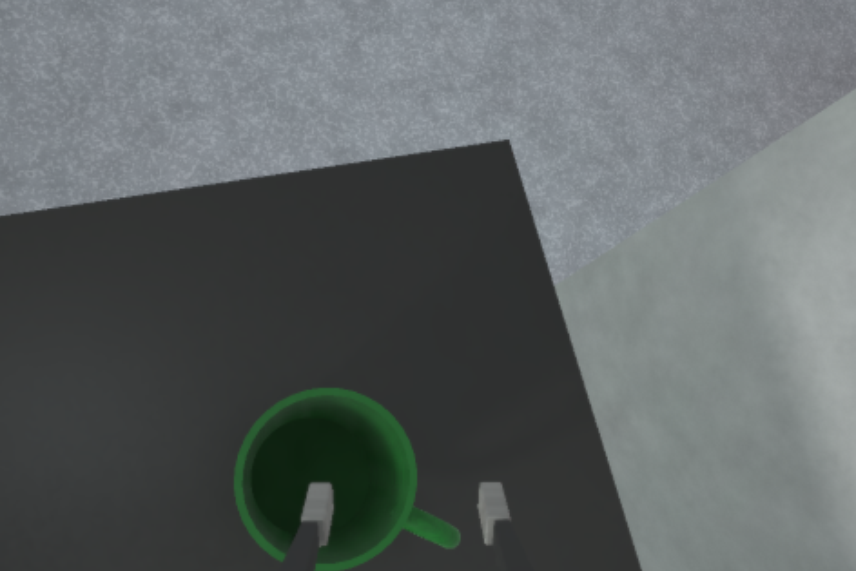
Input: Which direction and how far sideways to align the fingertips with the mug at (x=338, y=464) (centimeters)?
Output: Left: 3.8 cm
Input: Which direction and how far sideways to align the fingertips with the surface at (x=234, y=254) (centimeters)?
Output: Left: 9.7 cm
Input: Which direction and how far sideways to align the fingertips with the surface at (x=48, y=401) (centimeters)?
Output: Left: 18.3 cm
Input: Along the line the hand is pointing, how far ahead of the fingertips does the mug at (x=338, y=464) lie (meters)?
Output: Approximately 0.150 m
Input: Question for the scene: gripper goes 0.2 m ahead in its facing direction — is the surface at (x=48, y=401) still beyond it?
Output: No
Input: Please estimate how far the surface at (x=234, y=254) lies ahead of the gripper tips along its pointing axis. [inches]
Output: Approximately 8.2 in
